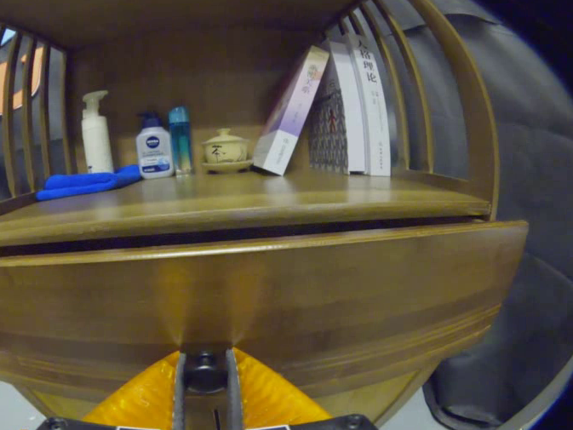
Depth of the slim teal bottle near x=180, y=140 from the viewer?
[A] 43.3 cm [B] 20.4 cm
A
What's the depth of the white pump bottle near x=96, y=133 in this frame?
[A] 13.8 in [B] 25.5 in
A
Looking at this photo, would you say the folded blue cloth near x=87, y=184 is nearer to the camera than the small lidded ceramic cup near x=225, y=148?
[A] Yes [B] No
A
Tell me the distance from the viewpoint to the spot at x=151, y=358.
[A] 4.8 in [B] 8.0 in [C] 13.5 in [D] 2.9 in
A
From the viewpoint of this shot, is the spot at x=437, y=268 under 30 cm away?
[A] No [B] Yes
B
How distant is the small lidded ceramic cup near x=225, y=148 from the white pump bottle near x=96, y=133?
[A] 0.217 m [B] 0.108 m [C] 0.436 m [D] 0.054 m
A
